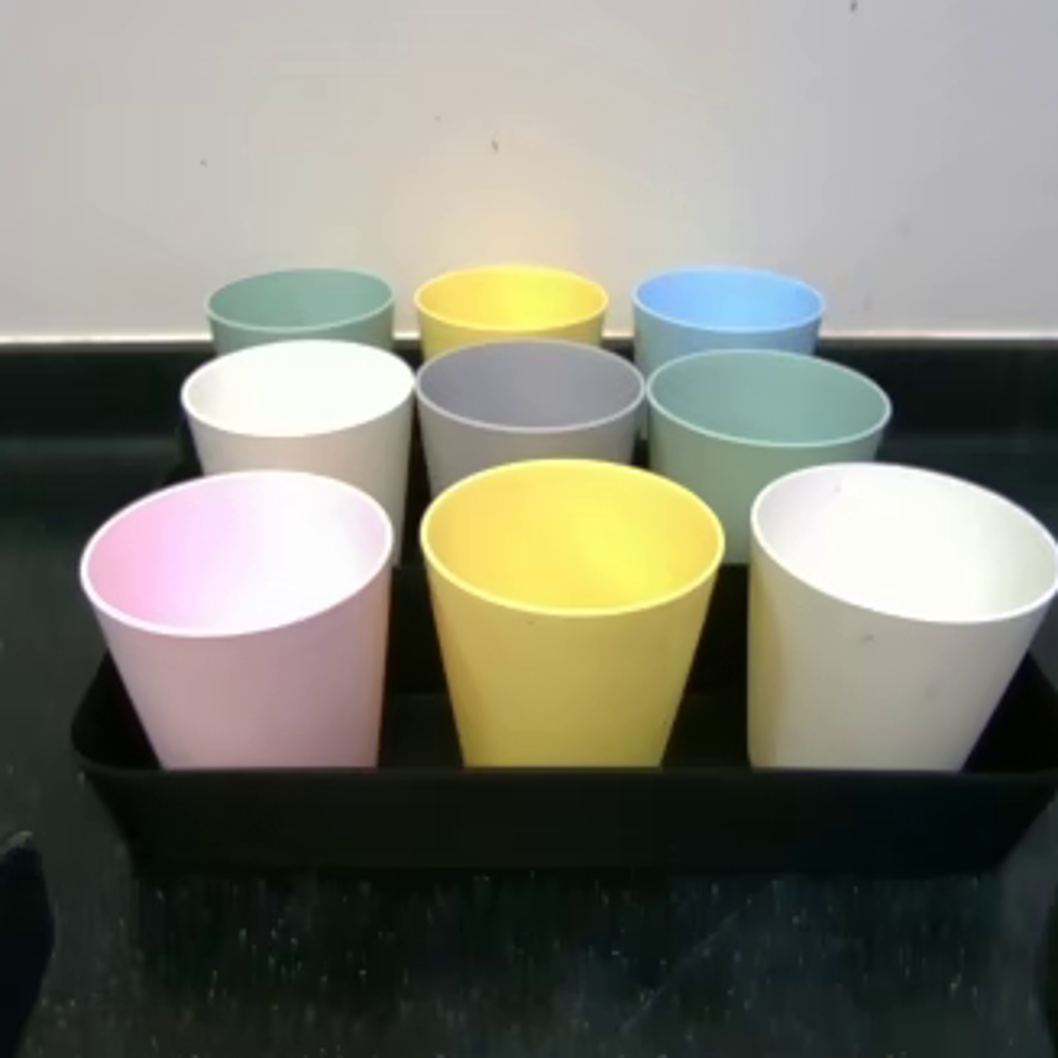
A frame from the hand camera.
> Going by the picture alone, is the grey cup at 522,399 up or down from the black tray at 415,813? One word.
up
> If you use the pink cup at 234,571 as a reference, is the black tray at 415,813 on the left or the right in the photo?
right
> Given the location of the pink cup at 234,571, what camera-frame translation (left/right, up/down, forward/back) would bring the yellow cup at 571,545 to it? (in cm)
left: 9.5, then down: 0.7, then back: 0.5
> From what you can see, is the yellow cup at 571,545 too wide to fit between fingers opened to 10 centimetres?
No.
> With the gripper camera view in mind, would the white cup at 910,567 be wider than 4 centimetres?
Yes.
